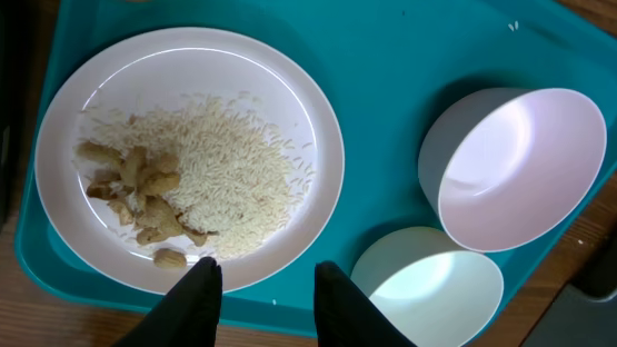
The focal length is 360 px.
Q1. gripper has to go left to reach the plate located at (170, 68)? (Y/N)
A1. Y

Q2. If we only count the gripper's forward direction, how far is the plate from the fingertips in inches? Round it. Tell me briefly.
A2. About 5 in.

